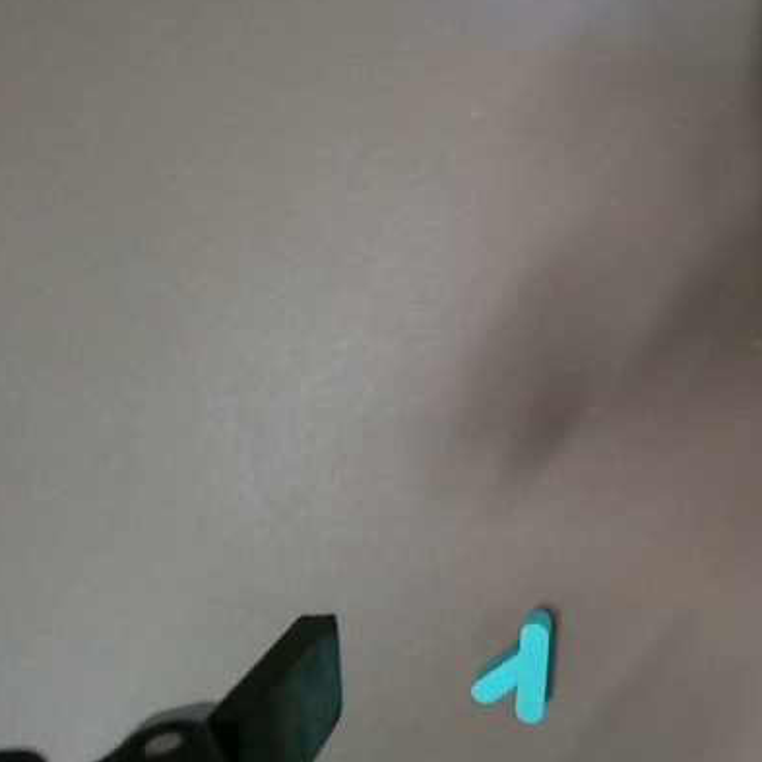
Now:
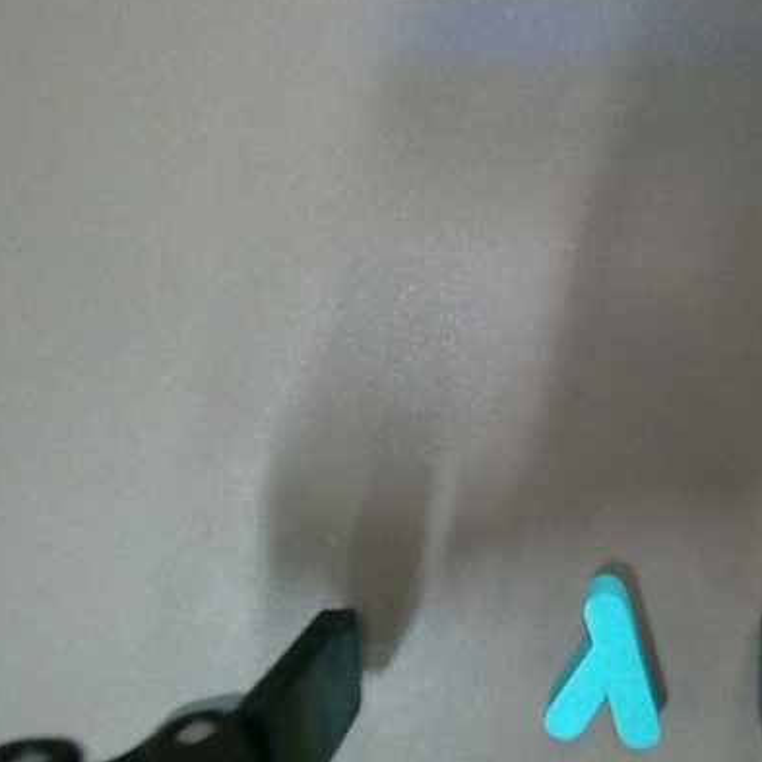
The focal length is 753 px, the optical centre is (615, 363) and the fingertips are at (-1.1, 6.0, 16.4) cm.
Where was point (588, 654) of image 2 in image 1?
[515, 656]
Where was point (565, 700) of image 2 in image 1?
[488, 680]
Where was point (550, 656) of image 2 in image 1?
[487, 647]
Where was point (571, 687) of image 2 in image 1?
[496, 673]
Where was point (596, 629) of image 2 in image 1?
[524, 642]
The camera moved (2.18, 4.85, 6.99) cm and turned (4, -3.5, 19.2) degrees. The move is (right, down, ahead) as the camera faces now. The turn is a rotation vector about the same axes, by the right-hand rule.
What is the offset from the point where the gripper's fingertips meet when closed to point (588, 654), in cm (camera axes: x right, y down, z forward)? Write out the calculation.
In image 1: (515, 656)
Lens distortion: small
With the camera's turn undone = (515, 656) rotated by (-4, 3.5, -19.2) degrees = (672, 726)
Shift in x = 672 − 588 = 84 px
Pixels from centre = 672 − 615 = 57 px
Depth = (focal length × move right − pixels from centre × move ahead) ÷ shift = (753 × 2.18 − 57 × 6.99) ÷ 84 = (1641.54 − 398.43) ÷ 84 = 1243.11 ÷ 84 = 14.8 cm
Right of the camera = (x − centre x) × depth ÷ focal length = (588 − 615) × 14.8 ÷ 753 = -0.5 cm
Down from the camera = (y − centre y) × depth ÷ focal length = (654 − 363) × 14.8 ÷ 753 = 5.7 cm
Offset = (right, down, depth) − fingertips = (-0.5, 5.7, 14.8) − (-1.1, 6.0, 16.4) = (0.6, -0.3, -1.6) cm
Between the fingers? yes
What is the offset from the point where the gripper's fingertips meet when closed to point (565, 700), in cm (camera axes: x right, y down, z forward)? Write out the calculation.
In image 1: (488, 680)
Lens distortion: small
With the camera's turn undone = (488, 680) rotated by (-4, 3.5, -19.2) degrees = (654, 759)
Shift in x = 654 − 565 = 89 px
Pixels from centre = 654 − 615 = 39 px
Depth = (focal length × move right − pixels from centre × move ahead) ÷ shift = (753 × 2.18 − 39 × 6.99) ÷ 89 = (1641.54 − 272.61) ÷ 89 = 1368.93 ÷ 89 = 15.4 cm
Right of the camera = (x − centre x) × depth ÷ focal length = (565 − 615) × 15.4 ÷ 753 = -1.0 cm
Down from the camera = (y − centre y) × depth ÷ focal length = (700 − 363) × 15.4 ÷ 753 = 6.9 cm
Offset = (right, down, depth) − fingertips = (-1.0, 6.9, 15.4) − (-1.1, 6.0, 16.4) = (0.1, 0.9, -1.0) cm
Between the fingers? yes
